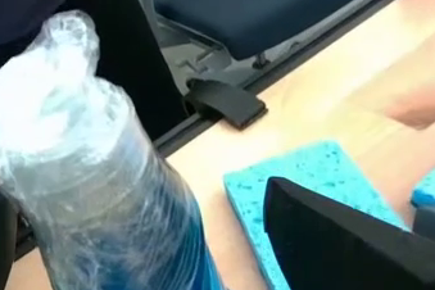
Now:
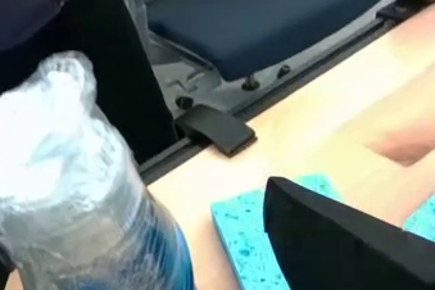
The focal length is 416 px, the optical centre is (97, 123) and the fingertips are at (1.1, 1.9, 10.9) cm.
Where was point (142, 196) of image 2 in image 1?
[149, 153]
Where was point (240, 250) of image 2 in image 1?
[254, 219]
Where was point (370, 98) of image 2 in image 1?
[382, 63]
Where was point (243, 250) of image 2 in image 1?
[256, 219]
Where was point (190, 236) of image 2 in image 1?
[203, 205]
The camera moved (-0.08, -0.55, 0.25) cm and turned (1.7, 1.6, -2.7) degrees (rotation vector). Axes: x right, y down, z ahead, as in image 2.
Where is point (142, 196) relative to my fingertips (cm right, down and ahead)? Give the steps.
In image 1: (149, 153)
Lens distortion: small
Corrected for the turn = (149, 153) rotated by (-1.7, -1.6, 2.7) degrees = (136, 167)
Shift in y = 167 - 196 = -29 px
Pixels from centre = 167 - 123 = 44 px
Depth = (focal length * move down - pixels from centre * move ahead) / shift = (416 * (-0.55) - 44 * 0.25) / (-29) = (-228.8 - 11) / (-29) = -239.8 / (-29) = 8.3 cm
Right of the camera = (x - centre x) * depth / focal length = (142 - 97) * 8.3 / 416 = 0.9 cm
Down from the camera = (y - centre y) * depth / focal length = (196 - 123) * 8.3 / 416 = 1.5 cm
From the fingertips = (right, down, depth) - fingertips = (0.9, 1.5, 8.3) - (1.1, 1.9, 10.9) = (-0.2, -0.4, -2.6) cm
If I closed now, would that point be between the fingertips? maybe
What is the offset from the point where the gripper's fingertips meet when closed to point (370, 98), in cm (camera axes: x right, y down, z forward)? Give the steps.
In image 1: (382, 63)
Lens distortion: small
Corrected for the turn = (382, 63) rotated by (-1.7, -1.6, 2.7) degrees = (366, 89)
Shift in y = 89 - 98 = -9 px, too small to triangulate
Depth: about 26.4 cm
Right of the camera: about 17.5 cm
Down from the camera: about -1.6 cm
From the fingertips = (right, down, depth) - fingertips = (17.5, -1.6, 26.4) - (1.1, 1.9, 10.9) = (16.4, -3.5, 15.5) cm
If I closed now, would that point be between the fingertips? no
